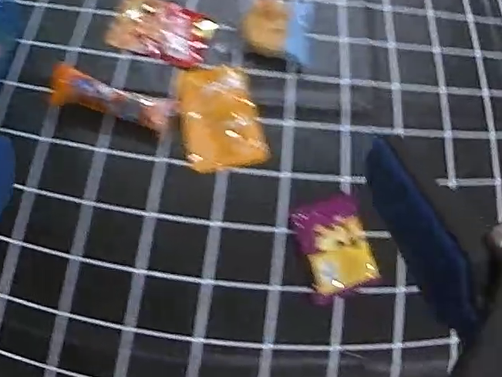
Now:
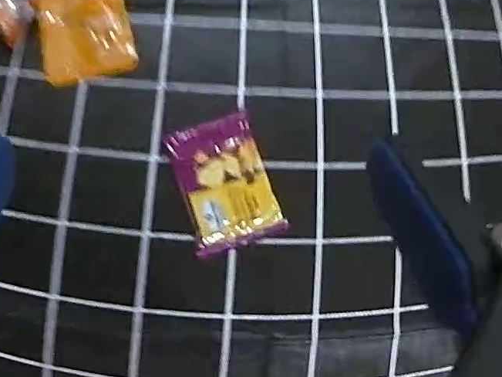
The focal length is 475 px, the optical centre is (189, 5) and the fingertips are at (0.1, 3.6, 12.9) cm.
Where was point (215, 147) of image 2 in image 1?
[328, 221]
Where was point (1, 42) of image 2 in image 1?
[149, 133]
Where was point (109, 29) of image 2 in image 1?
[242, 128]
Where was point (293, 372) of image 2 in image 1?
out of view
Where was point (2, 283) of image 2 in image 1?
[153, 331]
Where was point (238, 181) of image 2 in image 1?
[346, 247]
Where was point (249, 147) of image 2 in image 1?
[353, 221]
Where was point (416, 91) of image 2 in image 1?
[469, 179]
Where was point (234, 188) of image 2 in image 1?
[343, 251]
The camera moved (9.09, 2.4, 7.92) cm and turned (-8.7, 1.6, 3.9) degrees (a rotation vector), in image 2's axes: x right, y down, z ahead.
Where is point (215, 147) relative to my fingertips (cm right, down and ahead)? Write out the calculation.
Same point in image 1: (328, 221)
Lens distortion: too large to triangulate
Depth by eye ≈ 26.6 cm
Right of the camera ≈ 1.5 cm
Down from the camera ≈ 8.2 cm
From the fingertips = (right, down, depth) - fingertips = (1.5, 8.2, 26.6) - (0.1, 3.6, 12.9) = (1.4, 4.6, 13.7) cm
Would the fingertips close on that exact spot? no
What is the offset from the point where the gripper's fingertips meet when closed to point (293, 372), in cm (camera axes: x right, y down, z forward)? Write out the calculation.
Same point in image 1: out of view, so can't triangulate
Depth by eye ≈ 20.1 cm
Right of the camera ≈ 5.8 cm
Down from the camera ≈ 20.4 cm
From the fingertips = (right, down, depth) - fingertips = (5.8, 20.4, 20.1) - (0.1, 3.6, 12.9) = (5.7, 16.8, 7.2) cm
Would the fingertips close on that exact spot? no
